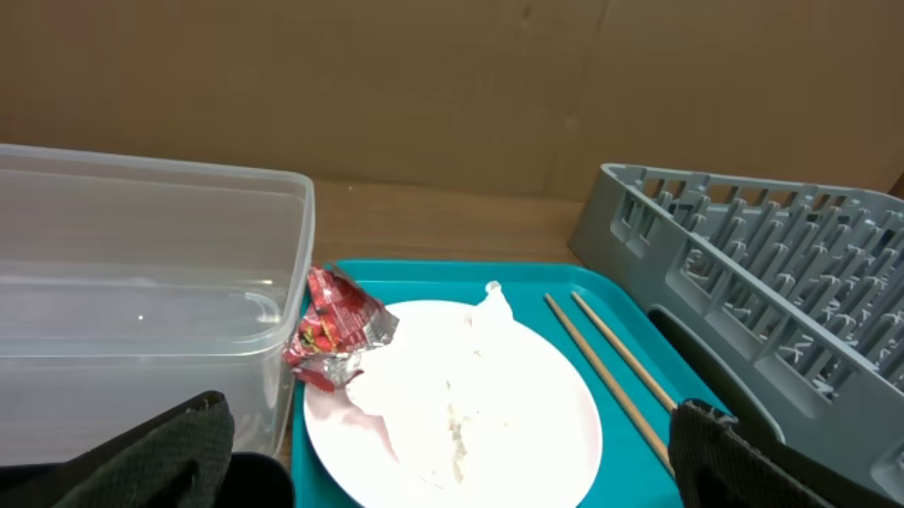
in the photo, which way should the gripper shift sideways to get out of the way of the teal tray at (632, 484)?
left

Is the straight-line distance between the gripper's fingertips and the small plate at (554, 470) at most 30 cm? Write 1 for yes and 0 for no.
1

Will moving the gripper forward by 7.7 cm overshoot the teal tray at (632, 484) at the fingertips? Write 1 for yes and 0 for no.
0

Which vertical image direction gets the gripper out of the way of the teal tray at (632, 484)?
up

